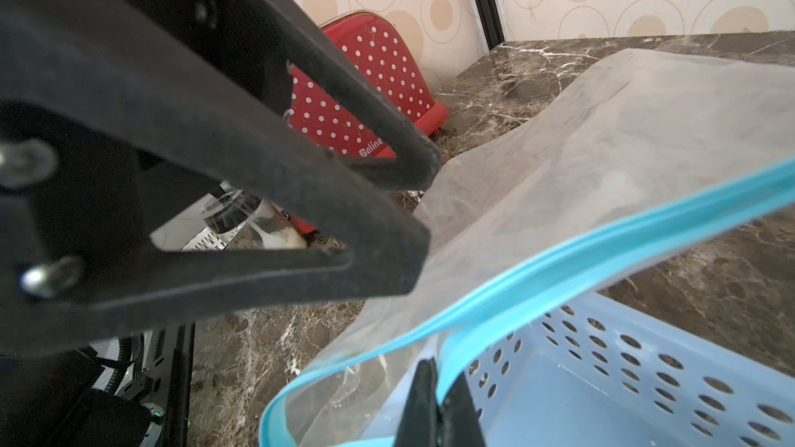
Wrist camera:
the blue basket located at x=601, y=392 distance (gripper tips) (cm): 14.0
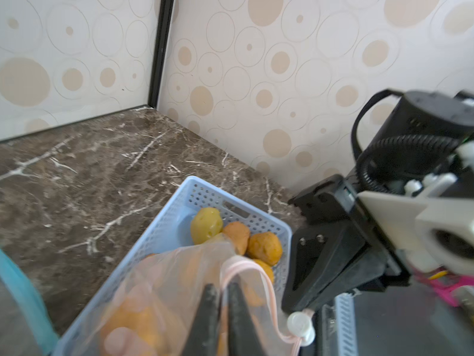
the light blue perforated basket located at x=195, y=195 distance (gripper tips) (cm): 37.9
